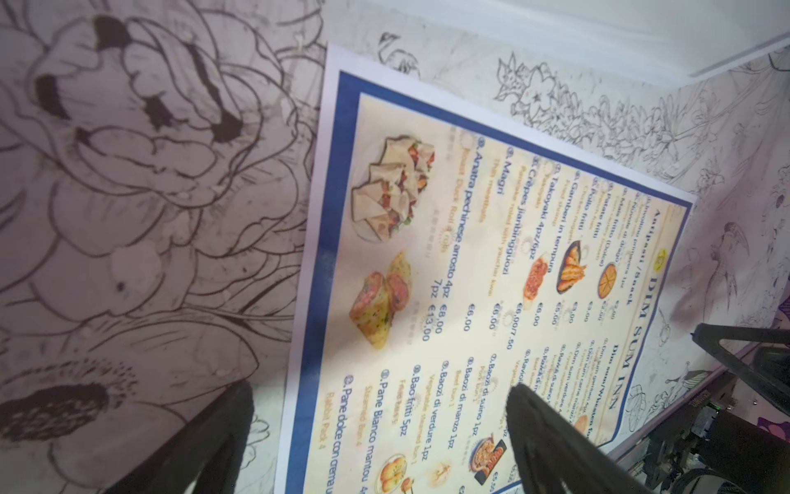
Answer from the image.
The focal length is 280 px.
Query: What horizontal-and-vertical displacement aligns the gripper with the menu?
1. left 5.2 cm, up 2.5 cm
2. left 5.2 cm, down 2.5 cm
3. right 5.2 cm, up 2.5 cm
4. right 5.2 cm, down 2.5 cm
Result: 3
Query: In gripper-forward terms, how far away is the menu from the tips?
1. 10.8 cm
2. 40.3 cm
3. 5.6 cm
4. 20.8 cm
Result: 3
